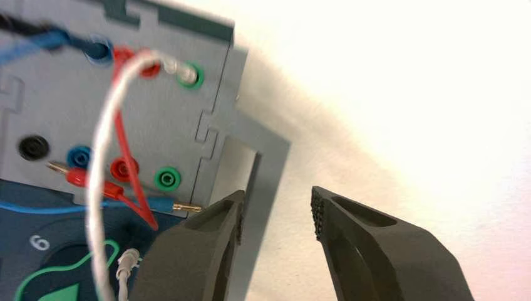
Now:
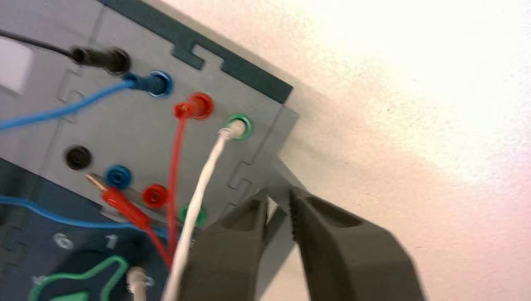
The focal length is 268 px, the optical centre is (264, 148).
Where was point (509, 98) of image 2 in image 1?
[416, 202]
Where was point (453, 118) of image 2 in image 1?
hidden
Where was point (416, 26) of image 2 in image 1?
[344, 138]
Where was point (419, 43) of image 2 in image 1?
[346, 152]
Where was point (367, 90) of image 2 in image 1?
[300, 188]
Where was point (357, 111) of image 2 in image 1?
[290, 205]
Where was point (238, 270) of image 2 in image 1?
on the gripper
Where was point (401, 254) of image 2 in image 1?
on the gripper
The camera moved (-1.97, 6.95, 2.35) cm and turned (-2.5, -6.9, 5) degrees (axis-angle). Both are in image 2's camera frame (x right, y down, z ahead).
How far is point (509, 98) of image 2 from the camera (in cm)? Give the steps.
Same point in image 1: (416, 202)
Lens distortion: small
With the camera's turn undone = (416, 202) rotated by (2.5, 6.9, -5) degrees = (465, 178)
Shift in y = 178 - 98 = 80 px
Pixels from centre = 178 - 148 = 30 px
Depth = (focal length * move down - pixels from centre * move ahead) / shift = (268 * 6.95 - 30 * 2.35) / 80 = (1862.6 - 70.5) / 80 = 1792.1 / 80 = 22.4 cm
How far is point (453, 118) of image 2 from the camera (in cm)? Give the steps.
Same point in image 1: hidden, so can't triangulate
Estimated depth ~ 22.5 cm
